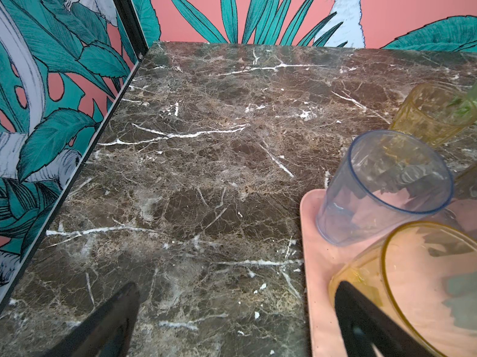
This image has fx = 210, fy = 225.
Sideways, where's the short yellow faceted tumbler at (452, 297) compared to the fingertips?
Right 17.6 cm.
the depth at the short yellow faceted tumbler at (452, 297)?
Roughly 16.5 cm.
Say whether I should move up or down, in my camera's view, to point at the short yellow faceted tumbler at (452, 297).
Down.
